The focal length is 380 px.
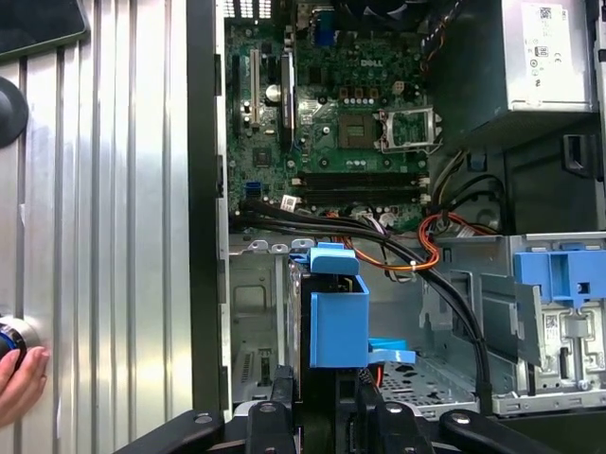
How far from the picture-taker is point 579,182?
13.90 inches

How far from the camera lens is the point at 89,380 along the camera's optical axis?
0.412m

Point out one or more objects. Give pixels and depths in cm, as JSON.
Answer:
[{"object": "disk", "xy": [338, 317], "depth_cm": 12.5}]

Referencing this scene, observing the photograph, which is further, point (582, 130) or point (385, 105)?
point (385, 105)

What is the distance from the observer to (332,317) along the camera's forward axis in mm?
124

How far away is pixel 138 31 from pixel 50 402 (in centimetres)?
43.2

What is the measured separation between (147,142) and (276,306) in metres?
0.240

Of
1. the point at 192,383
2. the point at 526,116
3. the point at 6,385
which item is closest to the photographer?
the point at 192,383

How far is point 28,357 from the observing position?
387mm

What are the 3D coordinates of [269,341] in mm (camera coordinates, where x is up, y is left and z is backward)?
(-127, 39, -429)

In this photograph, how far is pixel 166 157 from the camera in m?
0.429

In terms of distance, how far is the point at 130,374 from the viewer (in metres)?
0.417

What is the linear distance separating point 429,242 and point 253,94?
0.835 ft

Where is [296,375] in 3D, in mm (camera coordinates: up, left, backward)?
(-52, 2, -133)

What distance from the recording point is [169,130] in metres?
0.432

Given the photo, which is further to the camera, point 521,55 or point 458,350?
point 458,350

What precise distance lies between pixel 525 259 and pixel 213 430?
0.278m

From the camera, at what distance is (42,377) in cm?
40.4
